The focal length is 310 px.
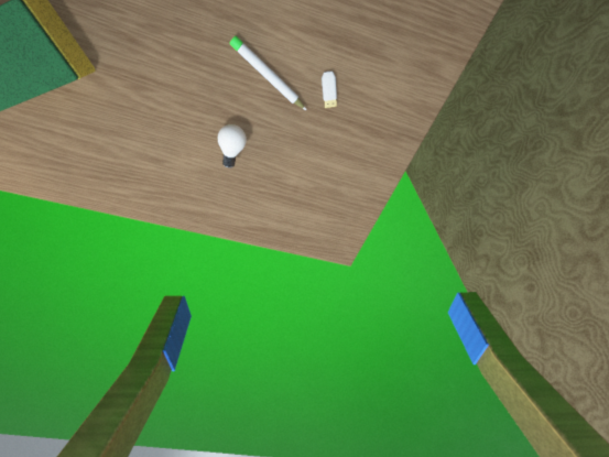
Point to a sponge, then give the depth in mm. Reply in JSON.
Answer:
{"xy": [18, 52], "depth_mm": 311}

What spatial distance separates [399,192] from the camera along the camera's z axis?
137.1cm

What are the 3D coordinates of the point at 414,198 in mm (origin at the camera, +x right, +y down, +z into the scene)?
(502, -135, 1393)

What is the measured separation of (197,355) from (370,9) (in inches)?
96.28

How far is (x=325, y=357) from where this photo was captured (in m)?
2.31

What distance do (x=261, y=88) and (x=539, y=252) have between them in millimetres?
500

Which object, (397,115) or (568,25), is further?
(568,25)

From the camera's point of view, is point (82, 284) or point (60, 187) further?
point (82, 284)

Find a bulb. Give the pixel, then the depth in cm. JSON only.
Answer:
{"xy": [231, 143], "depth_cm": 37.9}

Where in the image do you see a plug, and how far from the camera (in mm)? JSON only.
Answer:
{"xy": [329, 88], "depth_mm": 364}

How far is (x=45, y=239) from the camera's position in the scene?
155.5 cm

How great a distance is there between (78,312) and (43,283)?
0.937 ft

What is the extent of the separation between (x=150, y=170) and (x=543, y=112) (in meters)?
0.67

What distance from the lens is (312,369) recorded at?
2.43 meters

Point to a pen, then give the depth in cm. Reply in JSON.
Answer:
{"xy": [265, 71], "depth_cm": 34.9}

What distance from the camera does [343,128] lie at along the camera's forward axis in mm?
402

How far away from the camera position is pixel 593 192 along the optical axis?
442mm

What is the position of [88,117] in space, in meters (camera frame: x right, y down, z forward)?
(-0.276, -0.142, 0.394)

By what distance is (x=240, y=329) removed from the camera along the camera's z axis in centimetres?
207.1

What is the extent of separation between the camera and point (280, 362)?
7.740ft
